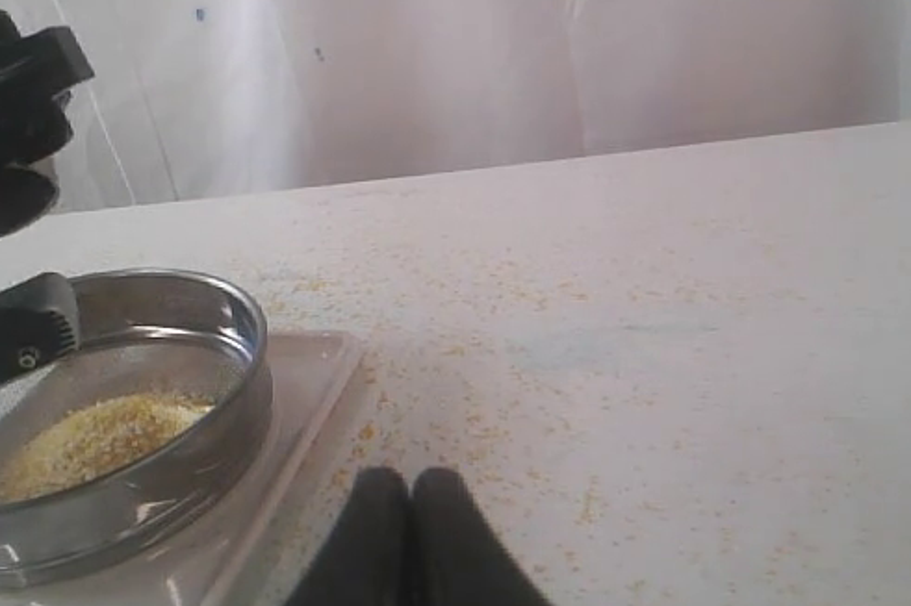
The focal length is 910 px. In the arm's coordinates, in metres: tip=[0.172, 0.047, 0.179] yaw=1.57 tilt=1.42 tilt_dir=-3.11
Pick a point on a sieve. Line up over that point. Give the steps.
Sieve: at (154, 319)
Going straight down, the gripper lands: below the image
Offset right in the image ≈ -0.168 m
Offset up in the image ≈ 0.382 m
Image right, in the arm's axes = (cos(yaw), sin(yaw)) = (cos(1.57), sin(1.57)) = (0.001, 1.000)
Image up, in the arm's axes = (-sin(yaw), cos(yaw)) = (-1.000, 0.001)
Move = offset right × image right + offset up × image up = -0.168 × (0.001, 1.000) + 0.382 × (-1.000, 0.001) = (-0.382, -0.168) m
Goal = tip + move = (0.172, 0.047) + (-0.382, -0.168) = (-0.210, -0.121) m
Length of the move = √((-0.382)² + (-0.168)²) = 0.417 m
Already lined up (within 0.02 m)? 0.417 ≥ 0.02, so no
